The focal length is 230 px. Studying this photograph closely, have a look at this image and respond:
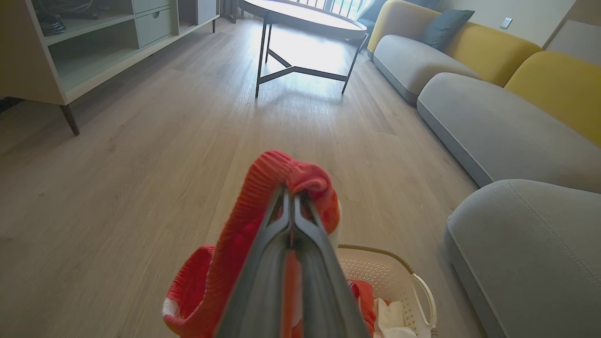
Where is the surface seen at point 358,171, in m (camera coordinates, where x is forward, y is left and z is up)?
(1.063, -0.271, -0.045)

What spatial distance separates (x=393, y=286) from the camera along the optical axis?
567 millimetres

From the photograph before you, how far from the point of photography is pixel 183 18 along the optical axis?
5.703ft

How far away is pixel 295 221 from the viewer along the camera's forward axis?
0.080 meters

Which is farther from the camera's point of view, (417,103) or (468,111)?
(417,103)

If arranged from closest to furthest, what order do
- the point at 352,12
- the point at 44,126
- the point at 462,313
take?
1. the point at 462,313
2. the point at 44,126
3. the point at 352,12

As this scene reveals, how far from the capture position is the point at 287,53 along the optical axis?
2.300m

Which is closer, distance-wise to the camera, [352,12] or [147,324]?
[147,324]

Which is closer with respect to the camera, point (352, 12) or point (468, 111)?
point (468, 111)

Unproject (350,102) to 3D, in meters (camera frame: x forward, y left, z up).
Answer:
(1.669, -0.375, 0.432)

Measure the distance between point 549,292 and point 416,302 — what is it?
0.873ft

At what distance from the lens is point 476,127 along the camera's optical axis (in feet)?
3.795

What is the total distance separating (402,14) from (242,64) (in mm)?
1949

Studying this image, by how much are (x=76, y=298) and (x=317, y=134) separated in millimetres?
1058

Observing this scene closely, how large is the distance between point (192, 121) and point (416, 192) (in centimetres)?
108.7

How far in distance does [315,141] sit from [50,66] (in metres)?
1.013

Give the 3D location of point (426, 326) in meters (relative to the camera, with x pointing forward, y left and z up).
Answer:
(0.463, -0.262, -0.340)

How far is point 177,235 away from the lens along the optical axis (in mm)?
664

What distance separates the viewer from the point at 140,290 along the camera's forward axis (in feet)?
1.772

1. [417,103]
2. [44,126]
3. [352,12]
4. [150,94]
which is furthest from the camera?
[352,12]

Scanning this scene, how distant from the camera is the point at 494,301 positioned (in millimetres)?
546

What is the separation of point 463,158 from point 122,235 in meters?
1.514

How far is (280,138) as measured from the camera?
45.15 inches
